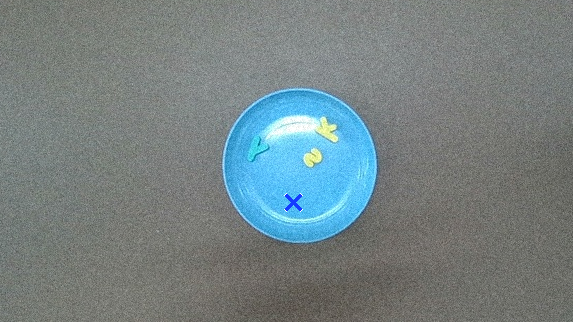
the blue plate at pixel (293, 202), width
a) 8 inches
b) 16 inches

a

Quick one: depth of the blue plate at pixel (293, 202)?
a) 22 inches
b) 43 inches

a

